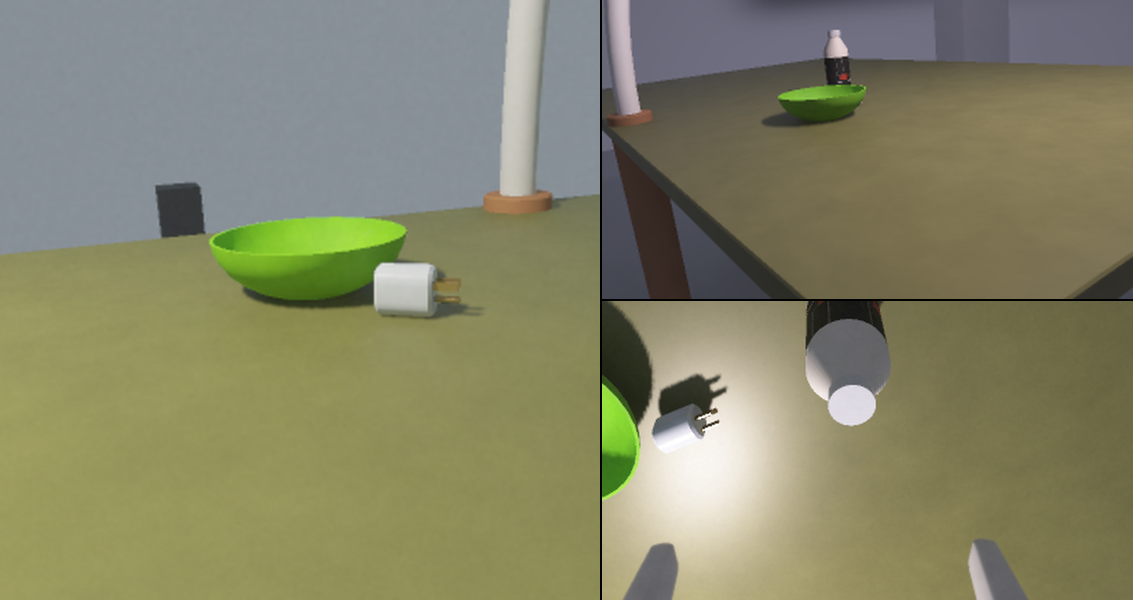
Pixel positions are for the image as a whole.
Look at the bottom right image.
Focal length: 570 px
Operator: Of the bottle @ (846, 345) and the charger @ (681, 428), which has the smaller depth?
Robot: the bottle
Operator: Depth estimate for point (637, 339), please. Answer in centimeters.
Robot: approx. 48.5 centimeters
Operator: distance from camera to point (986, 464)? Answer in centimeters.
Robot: approx. 60.1 centimeters
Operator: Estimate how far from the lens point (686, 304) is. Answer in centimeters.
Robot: approx. 47.0 centimeters
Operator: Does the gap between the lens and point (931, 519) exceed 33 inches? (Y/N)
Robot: N
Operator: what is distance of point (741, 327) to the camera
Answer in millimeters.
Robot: approx. 487 millimeters
